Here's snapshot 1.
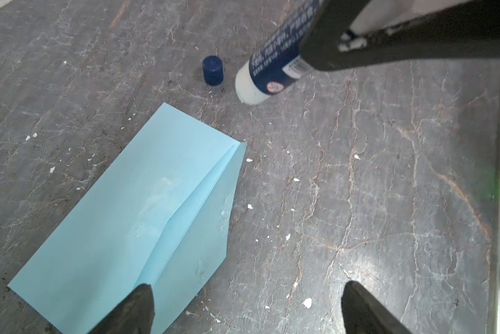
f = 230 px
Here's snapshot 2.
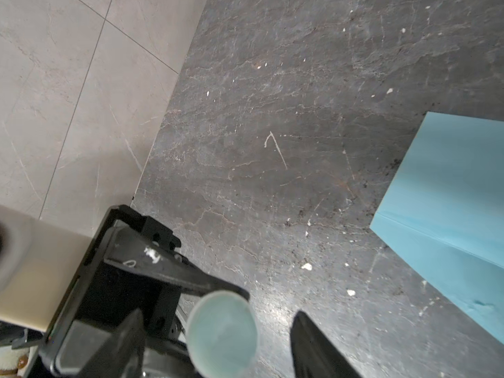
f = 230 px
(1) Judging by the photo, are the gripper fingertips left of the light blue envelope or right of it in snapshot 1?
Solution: Right.
